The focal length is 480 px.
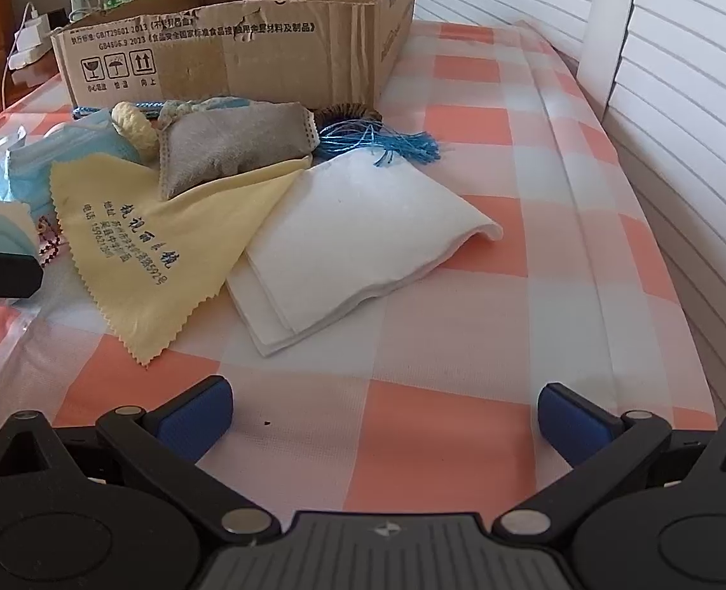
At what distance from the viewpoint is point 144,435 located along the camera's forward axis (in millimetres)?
83

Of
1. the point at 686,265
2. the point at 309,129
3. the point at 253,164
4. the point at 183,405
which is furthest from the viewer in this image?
the point at 686,265

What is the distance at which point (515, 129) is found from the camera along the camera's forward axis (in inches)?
10.84

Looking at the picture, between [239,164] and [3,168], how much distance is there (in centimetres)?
16.0

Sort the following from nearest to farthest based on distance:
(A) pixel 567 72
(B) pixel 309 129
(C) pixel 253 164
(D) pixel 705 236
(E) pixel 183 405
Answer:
1. (E) pixel 183 405
2. (C) pixel 253 164
3. (B) pixel 309 129
4. (D) pixel 705 236
5. (A) pixel 567 72

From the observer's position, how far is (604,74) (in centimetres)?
34.5

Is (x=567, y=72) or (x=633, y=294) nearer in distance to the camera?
(x=633, y=294)

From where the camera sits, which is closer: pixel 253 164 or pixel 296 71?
pixel 253 164

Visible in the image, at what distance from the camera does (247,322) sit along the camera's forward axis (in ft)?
0.570

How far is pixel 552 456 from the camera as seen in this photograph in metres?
0.131

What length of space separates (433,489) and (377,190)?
13.7cm

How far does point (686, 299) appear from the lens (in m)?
0.315

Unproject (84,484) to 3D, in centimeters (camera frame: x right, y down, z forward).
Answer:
(-4.5, 3.1, 6.3)

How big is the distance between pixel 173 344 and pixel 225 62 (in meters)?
0.195

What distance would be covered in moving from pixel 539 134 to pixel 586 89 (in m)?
0.164

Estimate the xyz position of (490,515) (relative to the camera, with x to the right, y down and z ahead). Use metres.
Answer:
(0.035, 0.062, 0.119)

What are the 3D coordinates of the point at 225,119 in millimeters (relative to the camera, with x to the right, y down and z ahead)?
(-77, -96, 242)

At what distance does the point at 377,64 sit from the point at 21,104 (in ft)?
1.187

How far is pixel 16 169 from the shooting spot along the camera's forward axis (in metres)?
0.188

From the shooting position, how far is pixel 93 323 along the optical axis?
17.4cm

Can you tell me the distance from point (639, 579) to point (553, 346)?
0.408 feet

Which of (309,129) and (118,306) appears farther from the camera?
(309,129)

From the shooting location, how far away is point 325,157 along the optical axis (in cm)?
25.4
